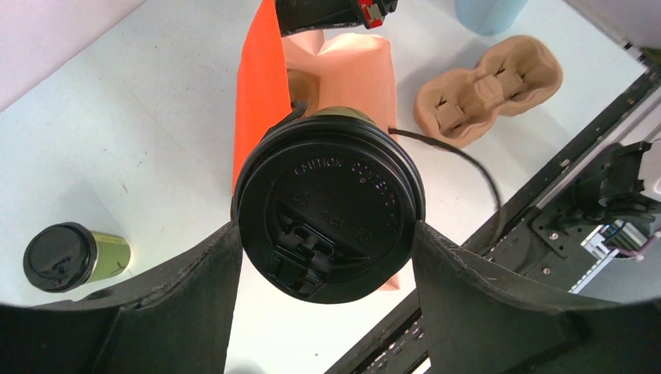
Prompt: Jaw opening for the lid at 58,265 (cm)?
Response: About 9 cm.

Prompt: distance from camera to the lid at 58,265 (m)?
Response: 0.43 m from the camera.

